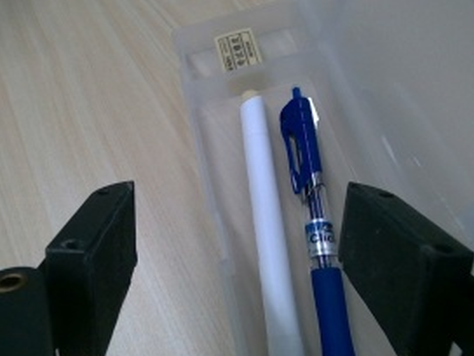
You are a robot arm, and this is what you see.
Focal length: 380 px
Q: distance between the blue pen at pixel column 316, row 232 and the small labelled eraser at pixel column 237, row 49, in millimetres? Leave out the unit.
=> 112
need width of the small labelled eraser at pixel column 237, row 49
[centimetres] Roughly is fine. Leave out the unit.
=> 2
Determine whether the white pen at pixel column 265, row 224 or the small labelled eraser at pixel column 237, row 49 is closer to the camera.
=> white pen
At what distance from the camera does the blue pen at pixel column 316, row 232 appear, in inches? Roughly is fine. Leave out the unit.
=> 6
